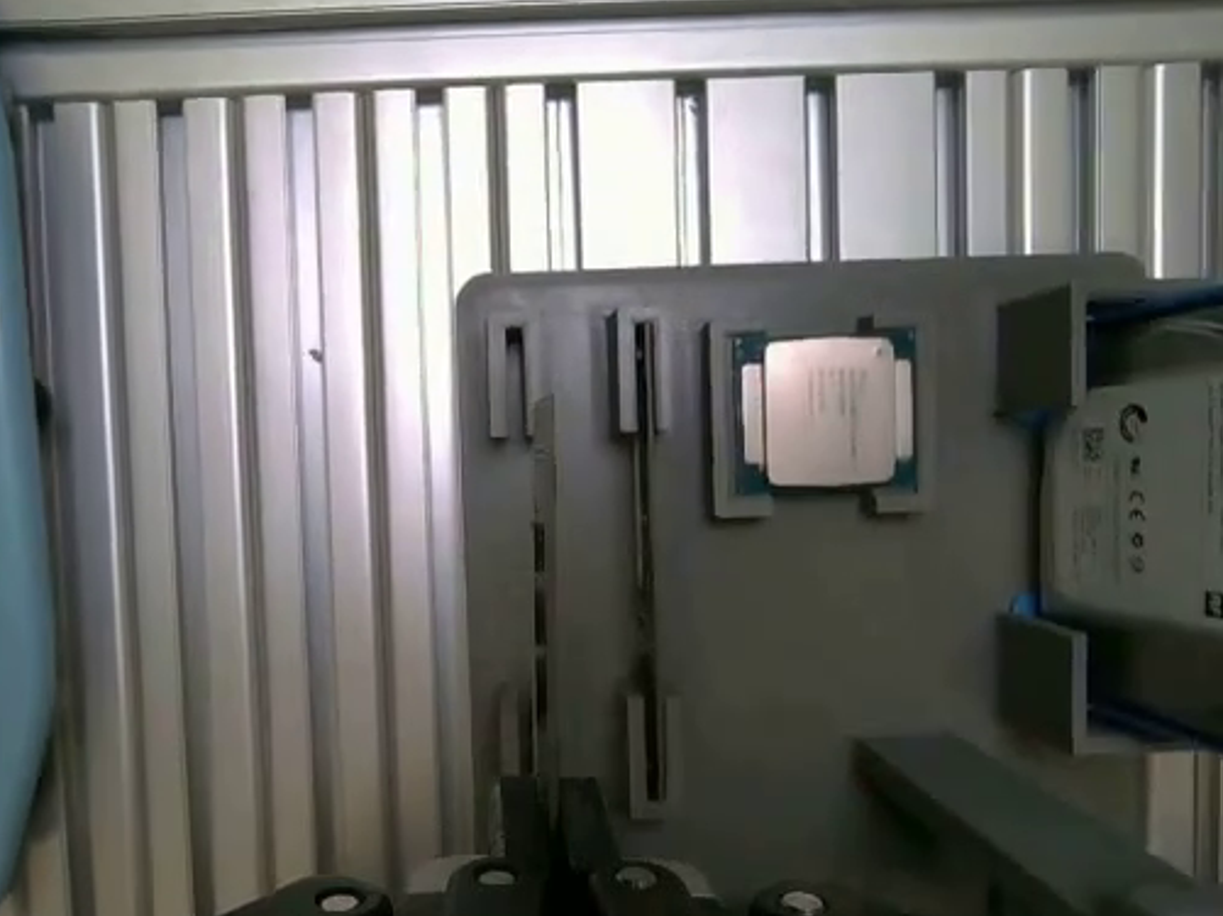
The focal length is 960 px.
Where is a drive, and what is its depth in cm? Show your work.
Pixel: (1158, 504)
Edge pixels: (1147, 379), (1147, 619)
Span in the image = 619 − 379 = 240 px
True span ≈ 6.0 cm
Depth = focal length × true span ÷ span in the image = 960 × 6.0 ÷ 240 = 24.0 cm
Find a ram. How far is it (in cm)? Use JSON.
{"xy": [543, 580], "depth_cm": 29.0}
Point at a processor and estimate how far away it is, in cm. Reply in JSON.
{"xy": [823, 416], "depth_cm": 27.5}
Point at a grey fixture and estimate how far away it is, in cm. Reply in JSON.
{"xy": [840, 650], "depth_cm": 29.0}
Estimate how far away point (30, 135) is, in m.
0.297
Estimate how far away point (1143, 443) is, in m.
0.238
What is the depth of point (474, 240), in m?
0.296
